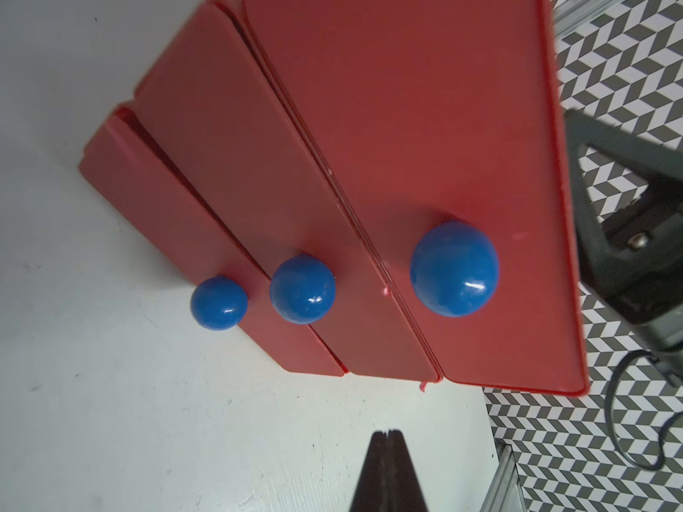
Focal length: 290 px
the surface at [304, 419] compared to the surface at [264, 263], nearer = the surface at [264, 263]
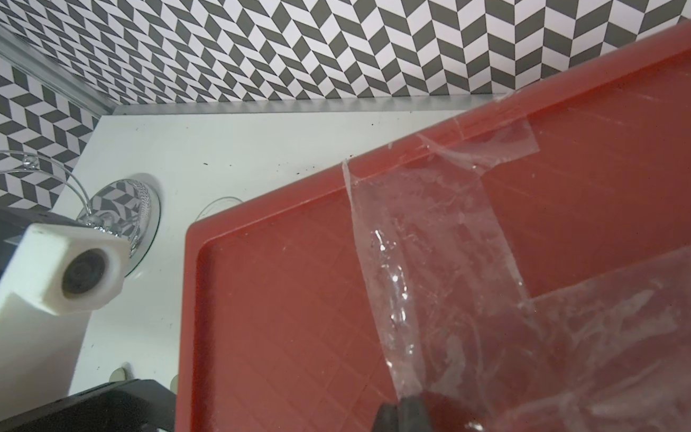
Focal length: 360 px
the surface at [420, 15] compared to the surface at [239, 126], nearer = the surface at [420, 15]
